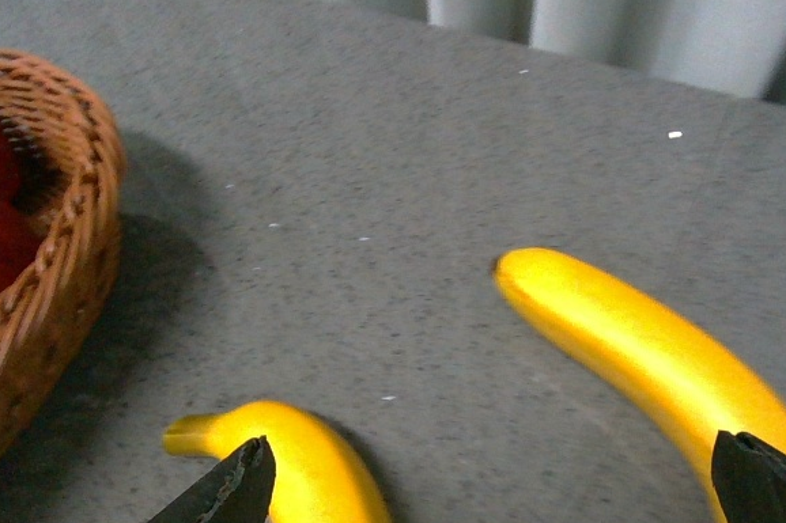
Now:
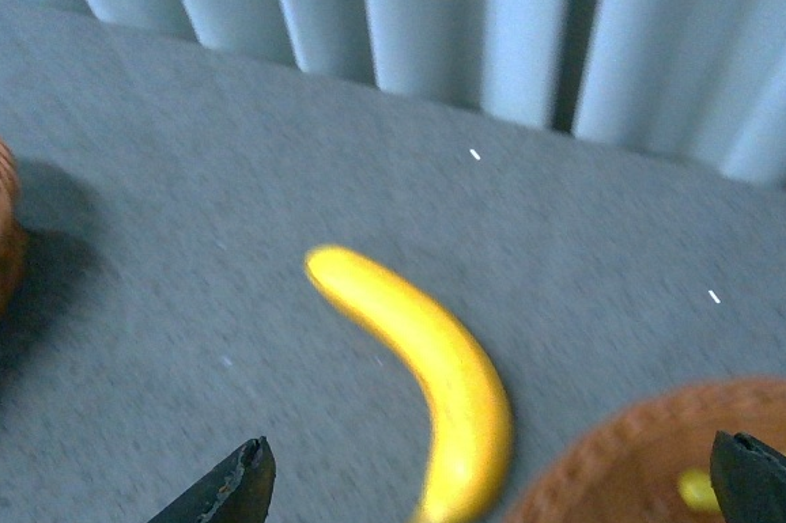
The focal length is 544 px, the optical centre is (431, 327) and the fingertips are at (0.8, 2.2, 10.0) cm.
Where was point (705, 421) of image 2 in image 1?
out of view
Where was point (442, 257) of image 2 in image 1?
[658, 262]
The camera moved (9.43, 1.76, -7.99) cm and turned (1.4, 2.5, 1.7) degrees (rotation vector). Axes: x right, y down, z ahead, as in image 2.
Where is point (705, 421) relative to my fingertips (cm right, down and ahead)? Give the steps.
Match in image 1: out of view, so can't triangulate
Estimated depth ≈ 22.0 cm
Right of the camera ≈ 11.2 cm
Down from the camera ≈ 3.9 cm
From the fingertips = (right, down, depth) - fingertips = (11.2, 3.9, 22.0) - (0.8, 2.2, 10.0) = (10.4, 1.7, 12.0) cm
Is that point where the fingertips would close? no
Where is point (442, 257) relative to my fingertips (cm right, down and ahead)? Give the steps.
Match in image 1: (658, 262)
Lens distortion: small
With the camera's turn undone = (658, 262) rotated by (-1.4, -2.5, -1.7) degrees = (628, 270)
Shift in x = 628 - 442 = 186 px
Pixels from centre = 628 - 431 = 197 px
Depth = (focal length × move right - pixels from centre × move ahead) / shift = (544 × 9.43 - 197 × (-7.99)) / 186 = (5129.92 - (-1574.03)) / 186 = 6703.95 / 186 = 36.0 cm
Right of the camera = (x - centre x) × depth / focal length = (442 - 431) × 36.0 / 544 = 0.7 cm
Down from the camera = (y - centre y) × depth / focal length = (257 - 327) × 36.0 / 544 = -4.6 cm
From the fingertips = (right, down, depth) - fingertips = (0.7, -4.6, 36.0) - (0.8, 2.2, 10.0) = (-0.1, -6.8, 26.0) cm
Is that point where the fingertips would close? no
